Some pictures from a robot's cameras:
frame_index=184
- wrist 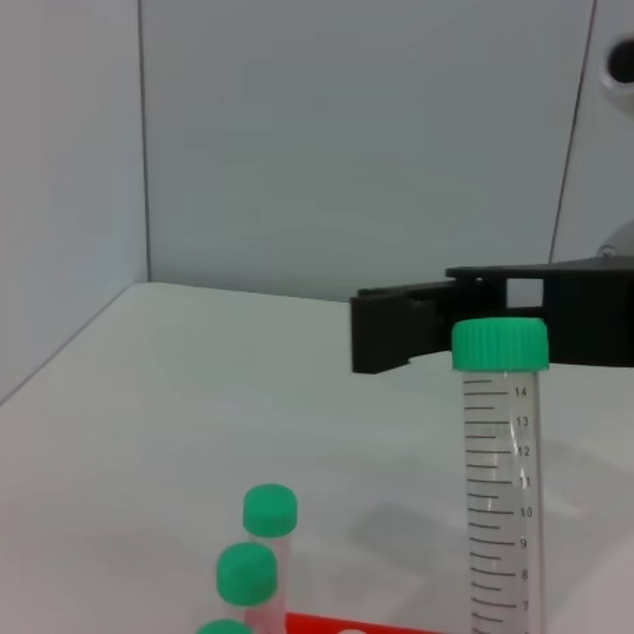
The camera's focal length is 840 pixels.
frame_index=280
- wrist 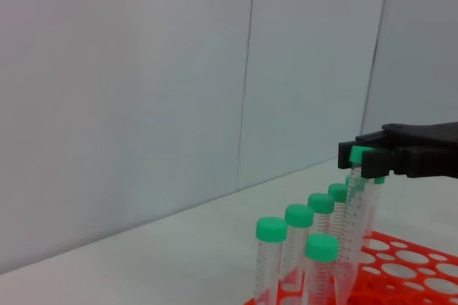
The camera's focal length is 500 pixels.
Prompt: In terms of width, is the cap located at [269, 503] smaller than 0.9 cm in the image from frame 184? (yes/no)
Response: No.

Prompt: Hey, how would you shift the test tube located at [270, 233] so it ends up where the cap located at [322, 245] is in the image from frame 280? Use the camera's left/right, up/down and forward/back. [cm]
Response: 3.0 cm right, 0.6 cm down, 2.0 cm back.

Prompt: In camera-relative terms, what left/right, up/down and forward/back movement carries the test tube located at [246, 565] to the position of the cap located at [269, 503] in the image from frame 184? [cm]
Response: 0.7 cm right, 1.3 cm up, 3.2 cm forward.

